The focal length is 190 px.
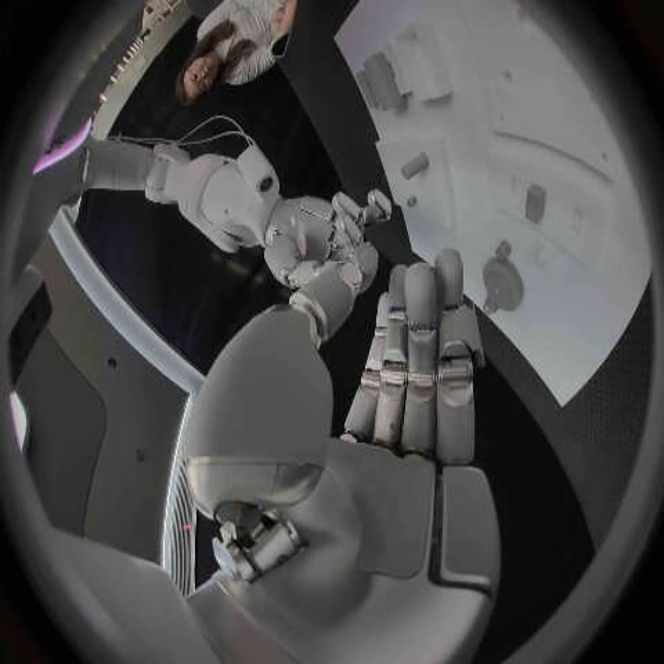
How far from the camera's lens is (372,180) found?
371mm

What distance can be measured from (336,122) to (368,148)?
0.113m

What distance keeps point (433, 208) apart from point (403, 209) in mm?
122

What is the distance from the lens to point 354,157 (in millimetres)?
370

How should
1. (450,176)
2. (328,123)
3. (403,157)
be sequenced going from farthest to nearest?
1. (328,123)
2. (403,157)
3. (450,176)

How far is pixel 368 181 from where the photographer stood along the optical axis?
15.56 inches

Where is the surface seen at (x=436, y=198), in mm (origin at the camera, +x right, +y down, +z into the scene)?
(136, -142, 201)

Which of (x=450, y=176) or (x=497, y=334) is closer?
(x=450, y=176)

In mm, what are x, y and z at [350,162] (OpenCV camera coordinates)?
(45, -356, 410)

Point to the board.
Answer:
(554, 181)

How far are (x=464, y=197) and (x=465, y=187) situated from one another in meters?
0.012

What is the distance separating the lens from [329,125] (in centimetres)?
35.8

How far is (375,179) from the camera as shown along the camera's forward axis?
0.355 metres

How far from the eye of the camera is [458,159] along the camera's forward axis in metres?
0.139

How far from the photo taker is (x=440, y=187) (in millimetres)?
181

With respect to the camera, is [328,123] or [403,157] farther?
[328,123]

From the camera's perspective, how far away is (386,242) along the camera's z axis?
537 mm

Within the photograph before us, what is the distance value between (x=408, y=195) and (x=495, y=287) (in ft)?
0.567
